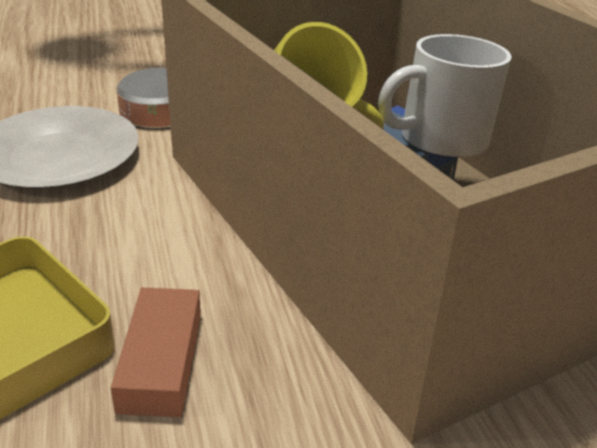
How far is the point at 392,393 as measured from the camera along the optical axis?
1.425ft

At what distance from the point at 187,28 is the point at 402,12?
25.3 centimetres

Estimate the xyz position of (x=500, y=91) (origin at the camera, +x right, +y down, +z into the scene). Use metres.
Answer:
(0.158, -0.104, 0.569)

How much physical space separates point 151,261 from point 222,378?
0.136 meters

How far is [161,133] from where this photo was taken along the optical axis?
2.405ft

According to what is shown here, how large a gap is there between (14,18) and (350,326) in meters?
0.769

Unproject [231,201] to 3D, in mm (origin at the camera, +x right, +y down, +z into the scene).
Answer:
(-55, -19, 585)

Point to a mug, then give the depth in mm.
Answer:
[449,94], 556 mm

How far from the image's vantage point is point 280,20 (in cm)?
66.0

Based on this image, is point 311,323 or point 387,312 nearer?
point 387,312

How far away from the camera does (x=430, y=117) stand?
0.572m

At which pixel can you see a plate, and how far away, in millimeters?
(53, 146), 695 millimeters

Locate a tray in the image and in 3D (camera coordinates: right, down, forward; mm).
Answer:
(4,327), at (-205, 72, 491)

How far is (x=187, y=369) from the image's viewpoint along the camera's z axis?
453 mm

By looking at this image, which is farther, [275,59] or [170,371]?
[275,59]

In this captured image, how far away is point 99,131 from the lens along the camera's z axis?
0.715 metres

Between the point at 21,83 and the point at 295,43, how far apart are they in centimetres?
41.0

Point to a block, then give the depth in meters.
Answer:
(158,354), 0.448 meters

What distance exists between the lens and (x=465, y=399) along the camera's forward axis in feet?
1.427

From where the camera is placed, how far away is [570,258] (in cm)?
40.8

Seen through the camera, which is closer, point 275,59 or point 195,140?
point 275,59
